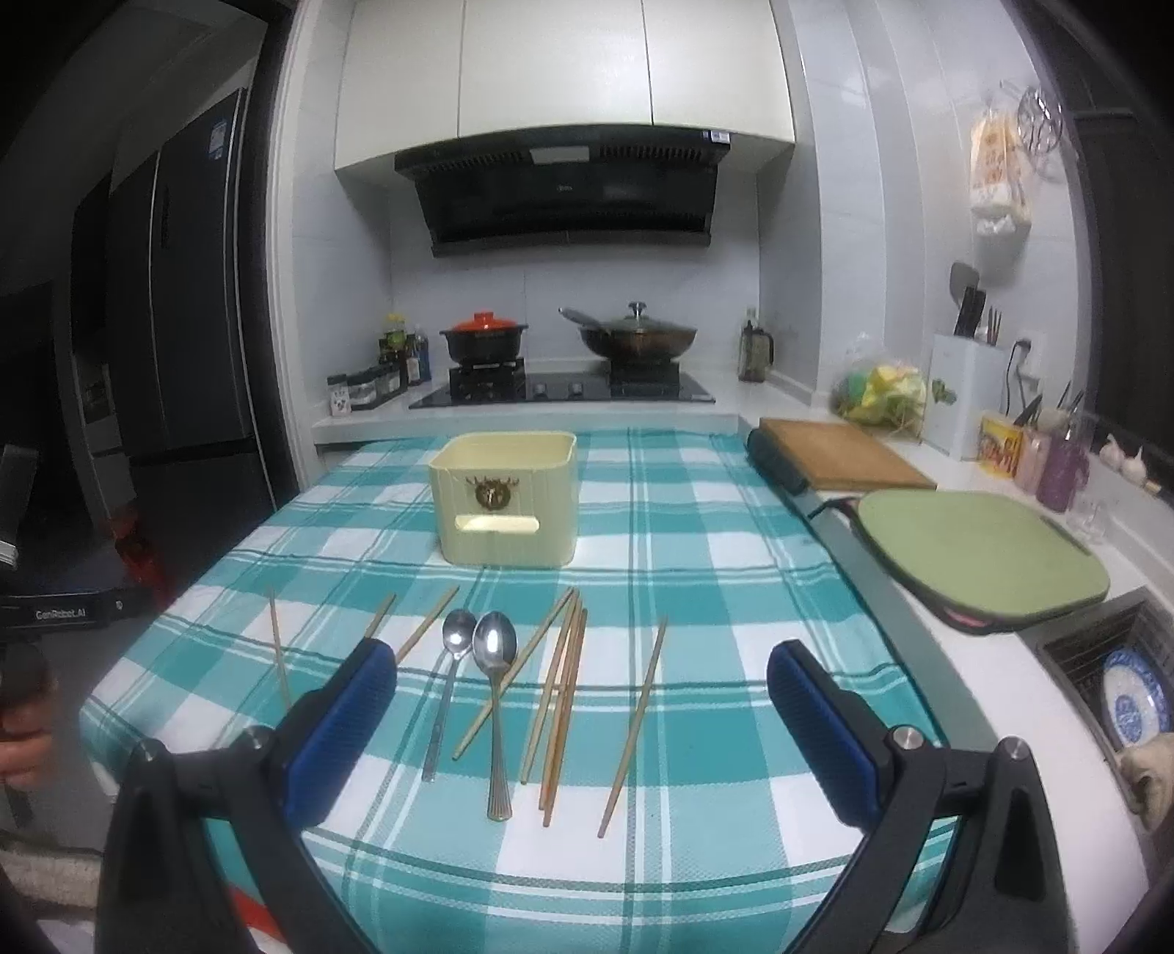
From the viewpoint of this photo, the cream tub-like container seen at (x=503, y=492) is 18.7 in away.
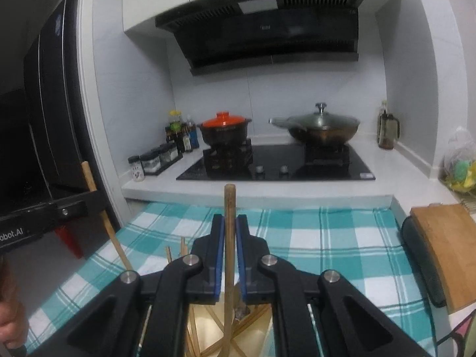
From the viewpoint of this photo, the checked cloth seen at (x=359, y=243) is 15.6 in away.
